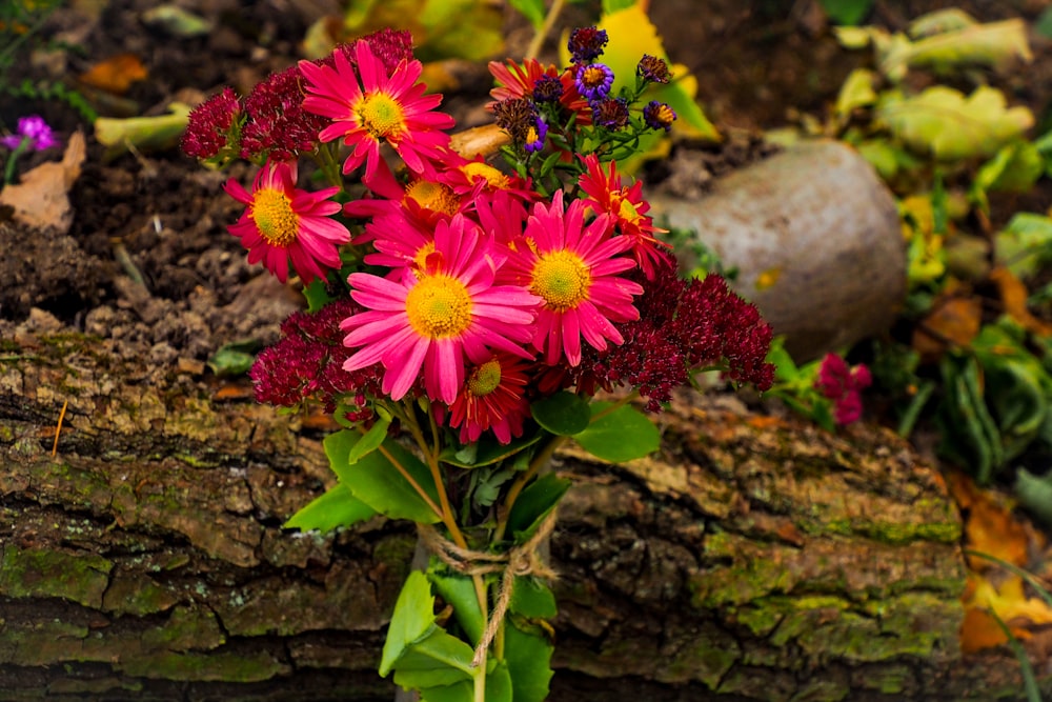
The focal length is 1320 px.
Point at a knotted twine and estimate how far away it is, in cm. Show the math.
Pixel: (492, 564)
Edges: (423, 543), (555, 577)
Apparent size = √((555 - 423)² + (577 - 543)²) = 136 px
Physical size ≈ 4.9 cm
Depth = focal length × physical size / apparent size = 1320 × 4.9 / 136 = 47.6 cm
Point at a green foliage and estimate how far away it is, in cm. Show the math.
Pixel: (384, 478)
Edges: (325, 440), (438, 515)
Apparent size = √((438 - 325)² + (515 - 440)²) = 136 px
Physical size ≈ 4.7 cm
Depth = focal length × physical size / apparent size = 1320 × 4.7 / 136 = 45.6 cm
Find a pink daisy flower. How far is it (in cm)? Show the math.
Pixel: (438, 316)
Edges: (345, 364), (522, 286)
Apparent size = √((522 - 345)² + (364 - 286)²) = 193 px
Physical size ≈ 5.7 cm
Depth = focal length × physical size / apparent size = 1320 × 5.7 / 193 = 39.0 cm
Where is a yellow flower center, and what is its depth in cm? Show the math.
Pixel: (439, 306)
Edges: (405, 300), (470, 314)
Apparent size = √((470 - 405)² + (314 - 300)²) = 66 px
Physical size ≈ 2.0 cm
Depth = focal length × physical size / apparent size = 1320 × 2.0 / 66 = 40.0 cm
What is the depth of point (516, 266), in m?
0.403
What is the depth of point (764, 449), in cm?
63.7
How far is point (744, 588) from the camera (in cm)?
59.3
